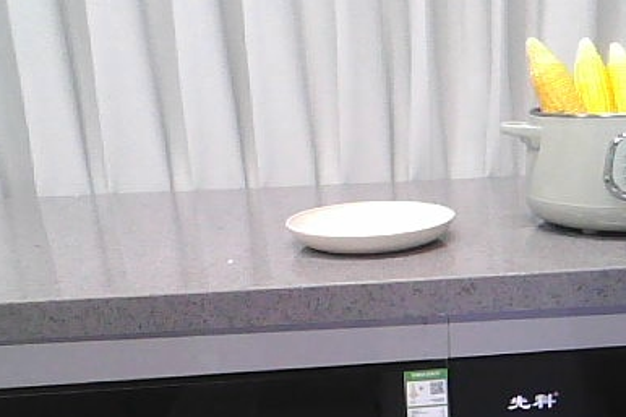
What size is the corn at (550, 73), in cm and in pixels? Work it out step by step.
Physical size ≈ 8.1 cm
Endpoints: (540, 42), (563, 110)
Size in the image = √((563 − 540)² + (110 − 42)²) = 72 px
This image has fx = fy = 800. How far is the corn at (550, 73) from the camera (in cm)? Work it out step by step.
Depth = focal length × physical size ÷ size in the image = 800 × 8.1 ÷ 72 = 90.0 cm
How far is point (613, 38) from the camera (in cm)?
135.1
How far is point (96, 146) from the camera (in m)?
1.35
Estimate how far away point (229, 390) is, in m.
0.81
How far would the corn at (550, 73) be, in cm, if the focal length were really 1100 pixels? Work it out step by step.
Depth = focal length × physical size ÷ size in the image = 1100 × 8.1 ÷ 72 = 123.8 cm
